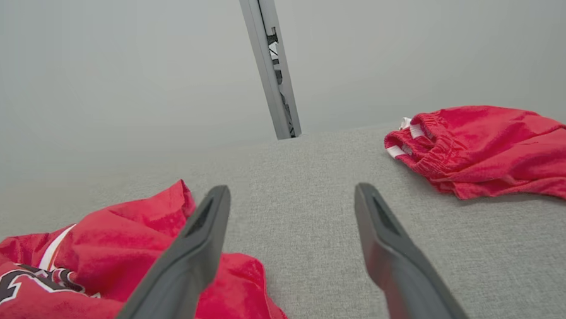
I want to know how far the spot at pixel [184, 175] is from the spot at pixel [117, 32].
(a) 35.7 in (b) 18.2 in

b

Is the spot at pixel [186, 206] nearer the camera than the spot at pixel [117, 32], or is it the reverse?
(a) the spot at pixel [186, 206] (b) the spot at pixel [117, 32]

a

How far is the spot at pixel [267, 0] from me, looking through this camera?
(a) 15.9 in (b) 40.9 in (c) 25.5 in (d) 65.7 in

c

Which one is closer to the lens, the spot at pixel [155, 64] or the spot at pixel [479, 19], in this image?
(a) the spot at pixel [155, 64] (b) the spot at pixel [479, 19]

b

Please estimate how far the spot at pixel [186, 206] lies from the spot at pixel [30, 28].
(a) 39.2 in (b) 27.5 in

b

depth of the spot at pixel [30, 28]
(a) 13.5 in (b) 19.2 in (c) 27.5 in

c

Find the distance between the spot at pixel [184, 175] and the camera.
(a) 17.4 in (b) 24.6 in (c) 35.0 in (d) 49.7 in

a

